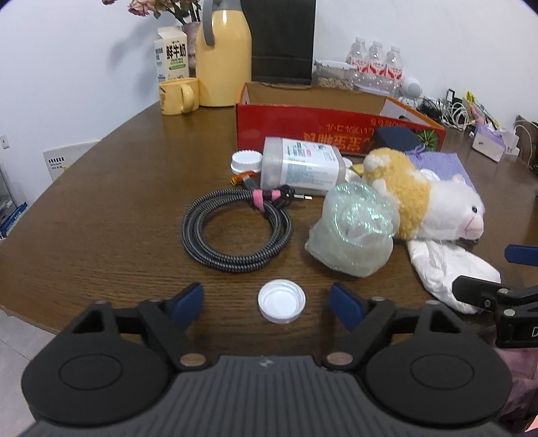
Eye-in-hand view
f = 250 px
> Measured against the open red cardboard box at column 336, row 129, does the mug sit left or right in the frame?
left
> If the mug were picked up and set down at the small white bottle cap at column 281, row 301, which way would it have moved across the image: left or right?
right
> With the mug as the fixed target, is the small white bottle cap at column 281, row 301 moved down or up in the image?
up
> Direction check: does moving the yellow jug to the open red cardboard box at column 336, row 129 mean going left or right in the image?
right
> Relative to the photo, should the open red cardboard box at column 336, row 129 be pushed down or up so it arrives at the yellow jug?
up
> Moving the small white bottle cap at column 281, row 301 so it sits at the open red cardboard box at column 336, row 129: farther from the camera, or closer to the camera?
farther
> Is the width of the small white bottle cap at column 281, row 301 greater than 10 mm? Yes or no?
yes
